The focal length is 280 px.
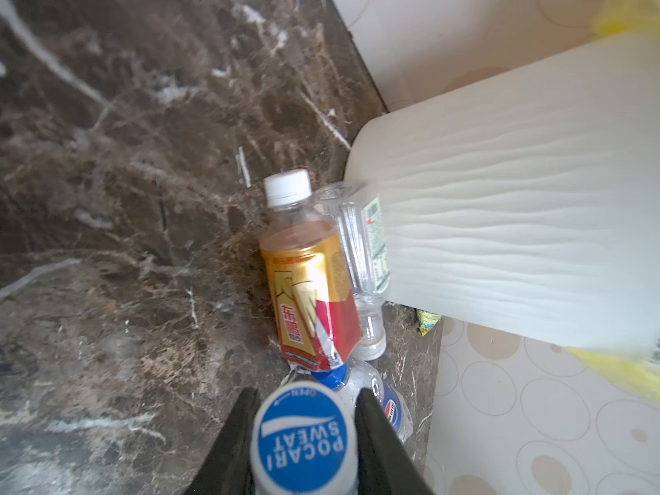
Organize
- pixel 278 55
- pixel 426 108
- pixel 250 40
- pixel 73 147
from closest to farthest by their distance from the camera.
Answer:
pixel 73 147
pixel 250 40
pixel 278 55
pixel 426 108

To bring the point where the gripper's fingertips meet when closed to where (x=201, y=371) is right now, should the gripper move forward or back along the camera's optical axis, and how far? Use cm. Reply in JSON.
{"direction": "forward", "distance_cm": 7.8}

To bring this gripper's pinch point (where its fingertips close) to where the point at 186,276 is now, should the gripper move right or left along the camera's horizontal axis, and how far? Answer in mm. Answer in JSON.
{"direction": "left", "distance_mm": 78}

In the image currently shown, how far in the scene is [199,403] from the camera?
0.561 ft

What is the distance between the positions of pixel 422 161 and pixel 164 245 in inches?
8.24

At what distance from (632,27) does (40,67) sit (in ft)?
1.090

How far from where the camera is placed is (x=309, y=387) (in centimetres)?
8.1

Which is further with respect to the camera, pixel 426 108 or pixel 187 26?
pixel 426 108

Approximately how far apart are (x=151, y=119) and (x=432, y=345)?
2.031 ft

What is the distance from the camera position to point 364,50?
35.2 centimetres

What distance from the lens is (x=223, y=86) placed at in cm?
17.6

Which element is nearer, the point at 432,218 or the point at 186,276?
the point at 186,276

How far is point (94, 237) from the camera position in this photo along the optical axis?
0.402ft

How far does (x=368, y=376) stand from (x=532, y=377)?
55.7cm

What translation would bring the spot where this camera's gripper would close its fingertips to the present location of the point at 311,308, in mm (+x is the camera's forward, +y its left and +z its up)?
(91, 4, 13)

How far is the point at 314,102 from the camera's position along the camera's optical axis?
0.253 m

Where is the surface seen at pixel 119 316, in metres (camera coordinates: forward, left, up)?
(0.132, 0.108, -0.033)

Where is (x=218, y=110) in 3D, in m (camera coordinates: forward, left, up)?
(0.174, 0.073, 0.083)

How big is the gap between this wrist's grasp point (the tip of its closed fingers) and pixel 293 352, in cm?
11.8

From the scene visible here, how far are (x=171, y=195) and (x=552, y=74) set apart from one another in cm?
27.3

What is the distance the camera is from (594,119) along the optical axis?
185 millimetres

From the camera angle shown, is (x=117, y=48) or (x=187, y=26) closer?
(x=117, y=48)

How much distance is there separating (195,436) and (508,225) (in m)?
0.249

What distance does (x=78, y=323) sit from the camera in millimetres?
119

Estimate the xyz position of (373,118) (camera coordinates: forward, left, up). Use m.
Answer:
(0.348, -0.052, 0.149)

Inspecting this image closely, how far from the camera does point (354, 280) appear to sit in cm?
23.2

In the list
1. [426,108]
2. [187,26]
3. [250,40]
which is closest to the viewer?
[187,26]
